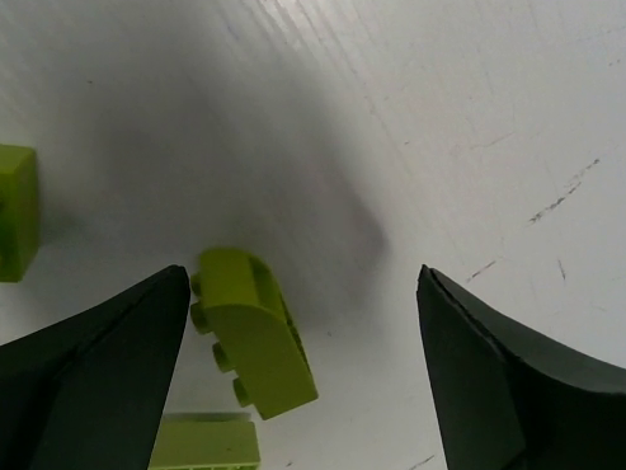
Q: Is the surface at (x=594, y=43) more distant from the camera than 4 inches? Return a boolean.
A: true
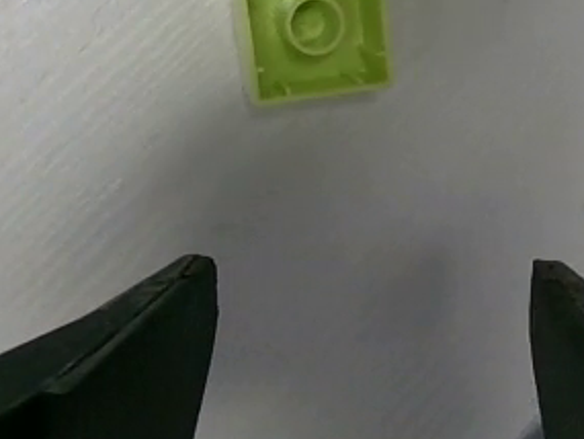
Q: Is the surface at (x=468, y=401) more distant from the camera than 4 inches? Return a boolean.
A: true
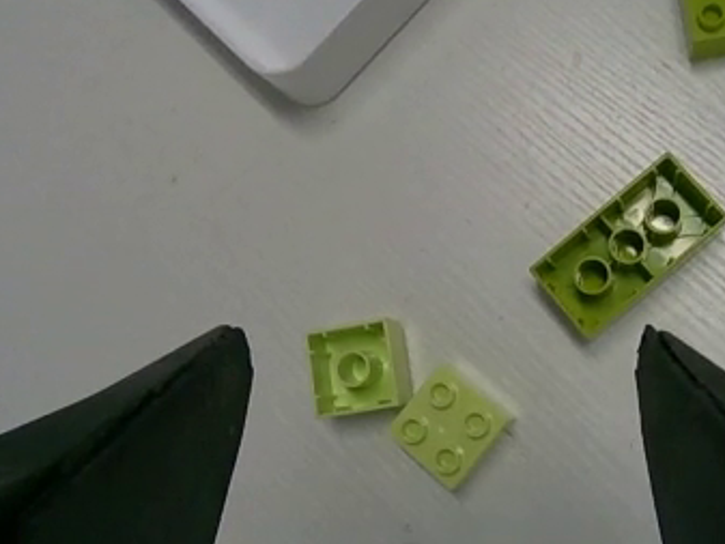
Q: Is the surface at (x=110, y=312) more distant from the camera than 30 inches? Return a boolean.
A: false
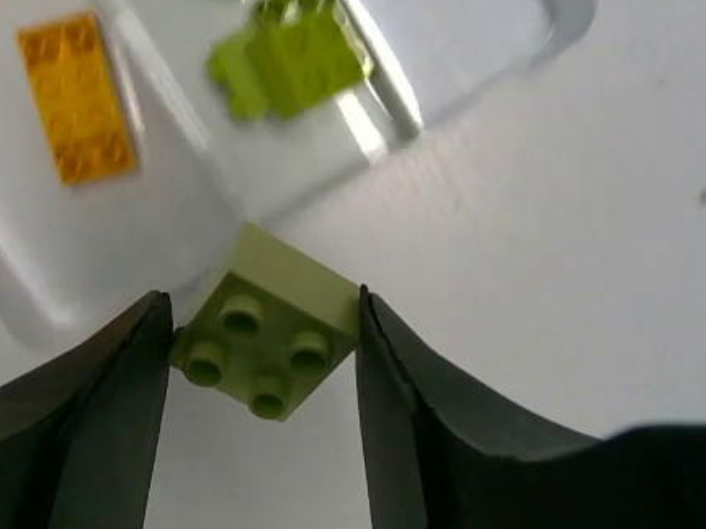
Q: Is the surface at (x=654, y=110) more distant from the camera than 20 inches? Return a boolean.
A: false
